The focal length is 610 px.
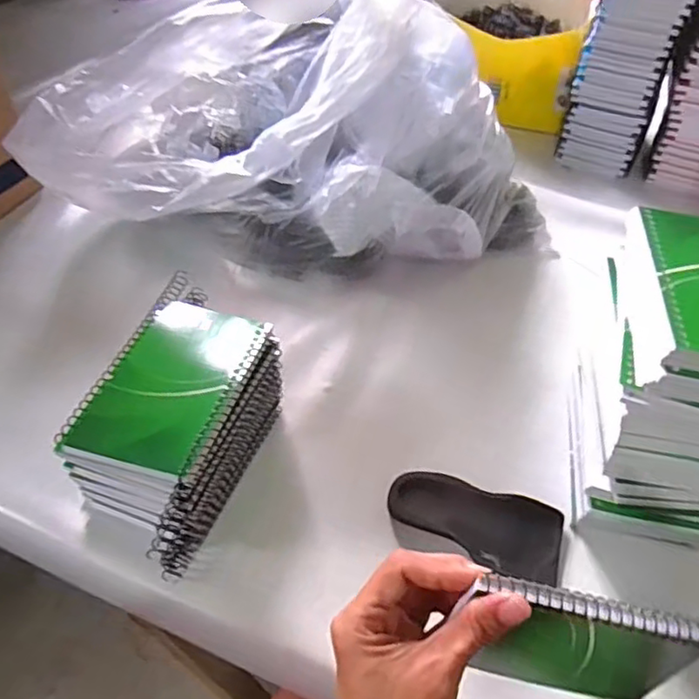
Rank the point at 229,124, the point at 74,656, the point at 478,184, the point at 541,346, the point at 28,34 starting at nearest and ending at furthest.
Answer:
the point at 541,346 < the point at 478,184 < the point at 229,124 < the point at 28,34 < the point at 74,656

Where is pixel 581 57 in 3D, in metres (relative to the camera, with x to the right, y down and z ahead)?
(0.276, -0.347, 0.693)

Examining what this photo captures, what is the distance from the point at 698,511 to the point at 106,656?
108.0 centimetres

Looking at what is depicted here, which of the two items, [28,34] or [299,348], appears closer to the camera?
[299,348]

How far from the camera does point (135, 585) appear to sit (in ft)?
1.344

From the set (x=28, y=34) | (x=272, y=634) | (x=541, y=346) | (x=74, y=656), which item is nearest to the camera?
(x=272, y=634)

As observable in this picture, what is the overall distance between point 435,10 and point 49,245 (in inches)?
17.93

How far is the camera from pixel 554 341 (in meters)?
0.543

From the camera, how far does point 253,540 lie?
0.428 m

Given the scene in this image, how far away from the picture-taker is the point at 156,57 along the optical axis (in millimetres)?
578

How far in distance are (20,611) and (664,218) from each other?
1.231 meters

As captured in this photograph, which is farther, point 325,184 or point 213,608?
point 325,184

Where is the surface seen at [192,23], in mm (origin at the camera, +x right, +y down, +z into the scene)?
(-150, -313, 571)

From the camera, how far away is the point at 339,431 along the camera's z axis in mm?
489

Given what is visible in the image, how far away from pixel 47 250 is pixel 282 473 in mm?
369

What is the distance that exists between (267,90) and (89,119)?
19.3 cm

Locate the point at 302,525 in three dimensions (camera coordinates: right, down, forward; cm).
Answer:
(-3.2, 12.2, 43.5)

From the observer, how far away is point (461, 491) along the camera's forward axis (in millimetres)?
433

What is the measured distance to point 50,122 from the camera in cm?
53.8

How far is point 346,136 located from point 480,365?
24.6 centimetres

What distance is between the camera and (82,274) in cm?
61.8

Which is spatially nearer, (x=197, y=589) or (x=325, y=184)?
(x=197, y=589)

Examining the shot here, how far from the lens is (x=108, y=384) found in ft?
1.320
